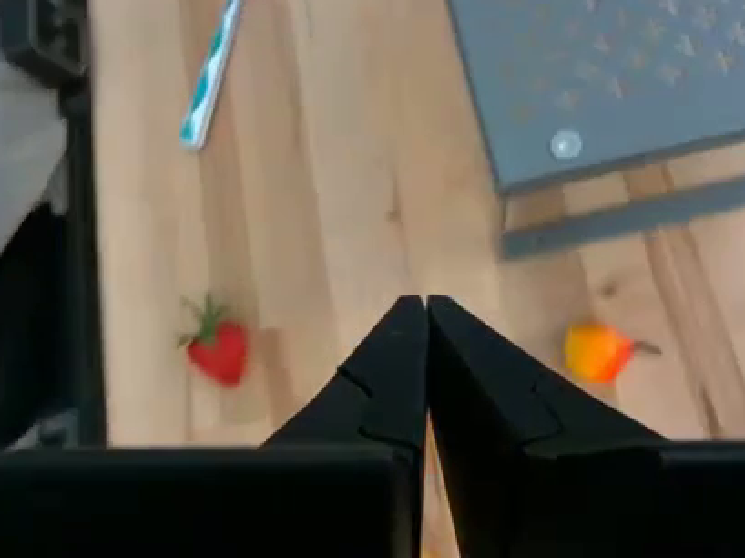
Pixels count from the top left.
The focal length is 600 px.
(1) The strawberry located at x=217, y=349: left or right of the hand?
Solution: left
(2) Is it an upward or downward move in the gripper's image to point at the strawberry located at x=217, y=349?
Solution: down
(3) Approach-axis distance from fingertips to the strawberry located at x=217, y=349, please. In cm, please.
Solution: 16.8 cm
